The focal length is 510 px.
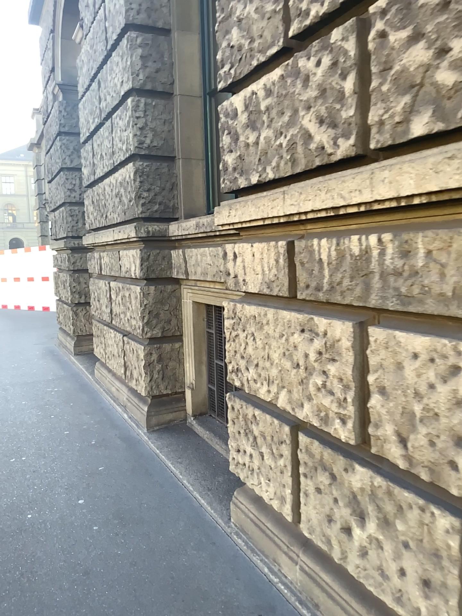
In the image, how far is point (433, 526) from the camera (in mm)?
1509

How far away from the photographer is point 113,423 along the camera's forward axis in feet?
15.3

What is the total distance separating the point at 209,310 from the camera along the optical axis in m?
4.22

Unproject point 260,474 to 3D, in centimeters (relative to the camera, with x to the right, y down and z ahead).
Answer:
(15, 85, 252)

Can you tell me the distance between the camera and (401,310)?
5.28ft

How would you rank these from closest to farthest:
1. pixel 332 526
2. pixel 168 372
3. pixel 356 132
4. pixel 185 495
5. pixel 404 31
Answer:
pixel 404 31 < pixel 356 132 < pixel 332 526 < pixel 185 495 < pixel 168 372

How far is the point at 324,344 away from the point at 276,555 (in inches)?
45.2

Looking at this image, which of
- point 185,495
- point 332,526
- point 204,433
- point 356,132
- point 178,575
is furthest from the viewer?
point 204,433

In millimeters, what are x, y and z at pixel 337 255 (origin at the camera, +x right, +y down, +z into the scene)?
(391, -169, 1868)

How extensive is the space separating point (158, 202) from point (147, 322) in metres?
1.03

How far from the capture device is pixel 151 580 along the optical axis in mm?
2443

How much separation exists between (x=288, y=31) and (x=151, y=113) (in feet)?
7.92

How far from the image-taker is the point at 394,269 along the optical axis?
5.26 ft

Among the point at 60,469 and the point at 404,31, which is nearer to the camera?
the point at 404,31

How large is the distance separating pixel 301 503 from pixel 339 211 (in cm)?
125

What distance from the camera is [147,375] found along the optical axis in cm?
449

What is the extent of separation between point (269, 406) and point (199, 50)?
3211 millimetres

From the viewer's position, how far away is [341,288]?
6.09ft

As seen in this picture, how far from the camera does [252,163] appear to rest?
2391 mm

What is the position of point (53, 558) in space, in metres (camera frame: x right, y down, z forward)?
(-0.92, 1.34, 2.66)

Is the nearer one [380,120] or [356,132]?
[380,120]

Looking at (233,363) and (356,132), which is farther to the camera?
(233,363)

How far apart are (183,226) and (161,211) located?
0.36 metres
